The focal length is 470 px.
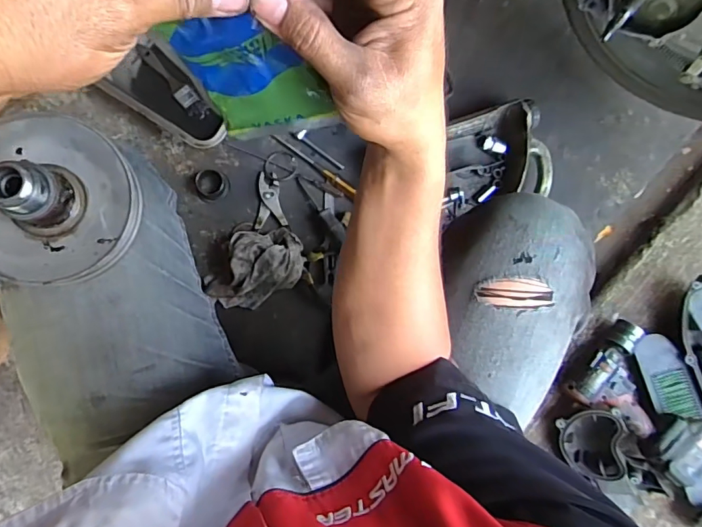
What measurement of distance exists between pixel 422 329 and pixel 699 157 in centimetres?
97.4

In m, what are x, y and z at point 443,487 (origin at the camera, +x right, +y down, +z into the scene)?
(0.054, 0.130, 0.273)

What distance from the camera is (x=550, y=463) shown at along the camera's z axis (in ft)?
1.004

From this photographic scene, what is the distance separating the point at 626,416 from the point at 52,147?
933 millimetres

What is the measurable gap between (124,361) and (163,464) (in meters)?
0.135

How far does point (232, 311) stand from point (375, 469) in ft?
1.893

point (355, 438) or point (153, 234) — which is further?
point (153, 234)

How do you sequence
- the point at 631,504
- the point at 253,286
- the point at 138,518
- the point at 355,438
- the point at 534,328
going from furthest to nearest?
the point at 631,504, the point at 253,286, the point at 534,328, the point at 355,438, the point at 138,518

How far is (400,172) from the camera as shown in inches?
12.23

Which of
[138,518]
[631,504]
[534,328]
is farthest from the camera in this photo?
[631,504]

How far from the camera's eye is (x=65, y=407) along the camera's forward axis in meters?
0.422

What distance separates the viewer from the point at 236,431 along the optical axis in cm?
38.7

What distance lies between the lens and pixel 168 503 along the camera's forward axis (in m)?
0.286

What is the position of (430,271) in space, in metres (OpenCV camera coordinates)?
(0.061, 0.006, 0.361)

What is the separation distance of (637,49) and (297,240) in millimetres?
628

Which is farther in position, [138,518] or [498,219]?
[498,219]

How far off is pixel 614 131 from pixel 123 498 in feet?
3.178

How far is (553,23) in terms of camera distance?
2.986 ft

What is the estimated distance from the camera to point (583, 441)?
84.6 centimetres

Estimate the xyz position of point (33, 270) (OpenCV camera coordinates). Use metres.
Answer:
(-0.246, 0.005, 0.364)

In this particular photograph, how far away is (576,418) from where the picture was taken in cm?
83.1

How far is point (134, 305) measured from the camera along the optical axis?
41.9cm

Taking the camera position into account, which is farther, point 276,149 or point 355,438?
point 276,149
